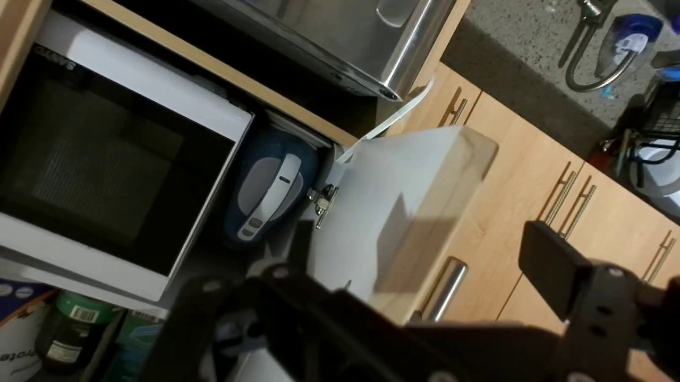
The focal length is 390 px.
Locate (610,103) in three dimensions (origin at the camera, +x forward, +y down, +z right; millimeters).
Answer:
(1711, -387, 1172)

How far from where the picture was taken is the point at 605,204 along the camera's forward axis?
1235mm

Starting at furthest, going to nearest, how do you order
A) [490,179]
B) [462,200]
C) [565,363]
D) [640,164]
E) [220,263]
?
[640,164] > [490,179] > [220,263] > [462,200] > [565,363]

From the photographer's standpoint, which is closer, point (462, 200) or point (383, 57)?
point (462, 200)

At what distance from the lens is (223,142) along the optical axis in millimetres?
503

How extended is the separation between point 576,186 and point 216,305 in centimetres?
132.7

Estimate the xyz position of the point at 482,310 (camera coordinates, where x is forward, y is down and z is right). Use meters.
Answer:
(1.174, 0.357, 0.421)

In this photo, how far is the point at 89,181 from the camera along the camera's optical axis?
1.570ft

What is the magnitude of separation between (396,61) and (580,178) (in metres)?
1.01

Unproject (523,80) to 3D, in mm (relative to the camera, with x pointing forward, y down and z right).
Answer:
(1618, -461, 750)

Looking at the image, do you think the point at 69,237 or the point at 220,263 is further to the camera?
the point at 220,263

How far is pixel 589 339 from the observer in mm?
81

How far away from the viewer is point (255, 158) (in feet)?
2.00

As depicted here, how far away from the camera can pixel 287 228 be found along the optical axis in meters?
0.63

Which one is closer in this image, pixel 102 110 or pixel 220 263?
pixel 102 110

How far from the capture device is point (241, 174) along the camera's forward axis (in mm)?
611

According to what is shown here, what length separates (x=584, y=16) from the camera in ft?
5.29

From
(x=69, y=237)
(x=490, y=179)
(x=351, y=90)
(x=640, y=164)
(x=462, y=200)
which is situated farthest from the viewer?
(x=640, y=164)

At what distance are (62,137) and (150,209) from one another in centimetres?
12.8

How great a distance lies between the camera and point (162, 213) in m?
0.51

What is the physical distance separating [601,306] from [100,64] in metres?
0.53

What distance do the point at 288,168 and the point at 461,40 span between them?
3.954 feet

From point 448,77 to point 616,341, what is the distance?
1044 millimetres
